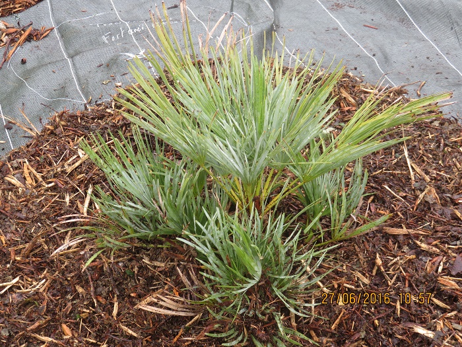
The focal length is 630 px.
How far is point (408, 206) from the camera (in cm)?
166.8
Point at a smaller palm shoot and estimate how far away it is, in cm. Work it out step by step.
Location: (256, 268)
Endpoints: (185, 231), (313, 304)
Apparent size = √((313 - 185)² + (304 - 231)²) = 147 px
True size ≈ 32.6 cm
Distance = focal length · true size / apparent size = 630 · 32.6 / 147 = 139.7 cm
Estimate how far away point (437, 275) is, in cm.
153.2
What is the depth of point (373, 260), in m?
1.55
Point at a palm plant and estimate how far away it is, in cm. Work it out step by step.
Location: (252, 113)
Endpoints: (123, 92), (400, 139)
Apparent size = √((400 - 123)² + (139 - 92)²) = 281 px
True size ≈ 61.9 cm
Distance = focal length · true size / apparent size = 630 · 61.9 / 281 = 138.8 cm
